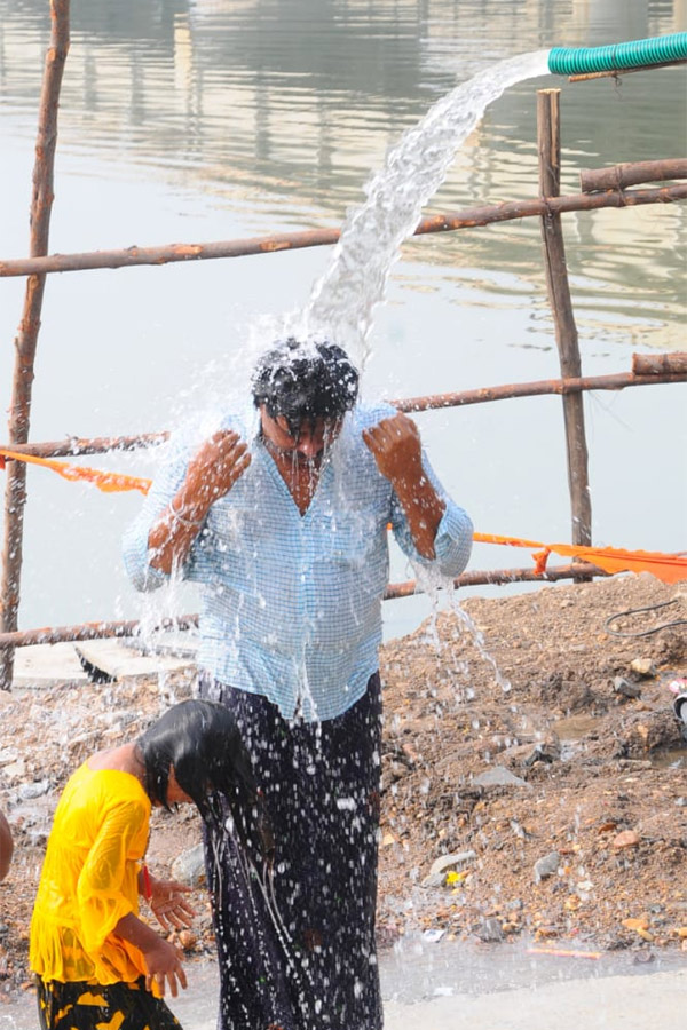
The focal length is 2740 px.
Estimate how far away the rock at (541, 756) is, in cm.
779.3
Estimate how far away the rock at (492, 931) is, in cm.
633.2
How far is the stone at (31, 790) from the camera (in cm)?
777.3
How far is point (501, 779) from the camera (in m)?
7.535
